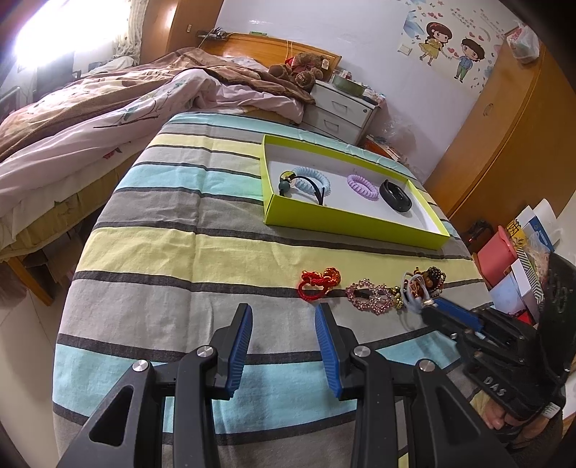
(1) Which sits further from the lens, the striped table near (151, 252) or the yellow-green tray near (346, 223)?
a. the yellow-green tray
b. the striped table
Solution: a
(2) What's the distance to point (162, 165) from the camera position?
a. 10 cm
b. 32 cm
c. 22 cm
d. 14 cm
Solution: c
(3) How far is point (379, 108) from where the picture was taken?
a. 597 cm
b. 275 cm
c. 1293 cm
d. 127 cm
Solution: d
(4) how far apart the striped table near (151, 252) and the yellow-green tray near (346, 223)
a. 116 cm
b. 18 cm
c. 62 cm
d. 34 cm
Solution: b
